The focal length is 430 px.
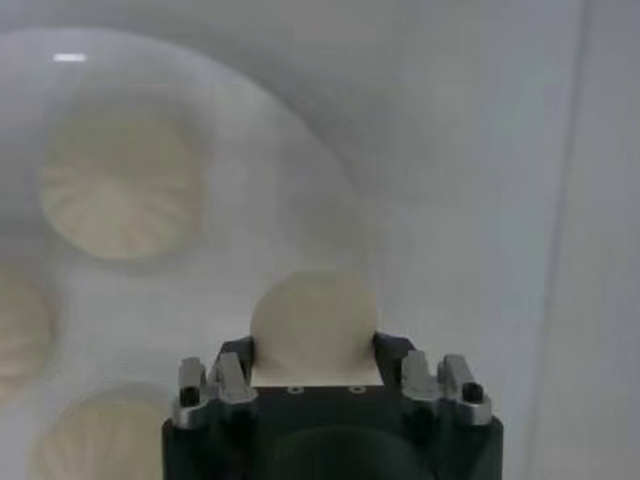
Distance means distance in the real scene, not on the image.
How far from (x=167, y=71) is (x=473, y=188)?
0.802ft

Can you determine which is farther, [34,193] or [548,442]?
[548,442]

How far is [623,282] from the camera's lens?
427mm

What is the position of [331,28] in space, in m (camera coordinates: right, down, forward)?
(0.008, -0.145, 0.297)

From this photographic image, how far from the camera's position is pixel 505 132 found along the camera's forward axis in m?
0.363

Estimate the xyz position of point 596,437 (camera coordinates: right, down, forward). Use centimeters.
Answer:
(26.3, 18.8, 41.7)

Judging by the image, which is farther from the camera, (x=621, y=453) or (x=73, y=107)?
(x=621, y=453)

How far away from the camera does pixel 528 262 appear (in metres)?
0.379

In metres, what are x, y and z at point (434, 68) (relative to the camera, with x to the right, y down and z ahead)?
(0.087, -0.130, 0.333)

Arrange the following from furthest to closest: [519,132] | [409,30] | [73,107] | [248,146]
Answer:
1. [519,132]
2. [409,30]
3. [248,146]
4. [73,107]

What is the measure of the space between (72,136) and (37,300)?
3.56 inches

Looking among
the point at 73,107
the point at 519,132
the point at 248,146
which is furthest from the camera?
the point at 519,132

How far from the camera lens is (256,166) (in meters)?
0.264

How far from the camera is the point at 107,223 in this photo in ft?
0.768

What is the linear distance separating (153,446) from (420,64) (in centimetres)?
31.9

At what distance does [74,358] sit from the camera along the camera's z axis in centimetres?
23.3

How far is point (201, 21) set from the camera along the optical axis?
26.1 centimetres

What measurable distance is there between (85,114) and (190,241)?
90 mm

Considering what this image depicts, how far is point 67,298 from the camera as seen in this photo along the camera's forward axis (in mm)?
230

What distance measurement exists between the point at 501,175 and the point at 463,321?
0.407ft

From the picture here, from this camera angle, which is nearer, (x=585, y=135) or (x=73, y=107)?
(x=73, y=107)

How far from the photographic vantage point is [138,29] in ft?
0.809

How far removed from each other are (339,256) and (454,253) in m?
0.110
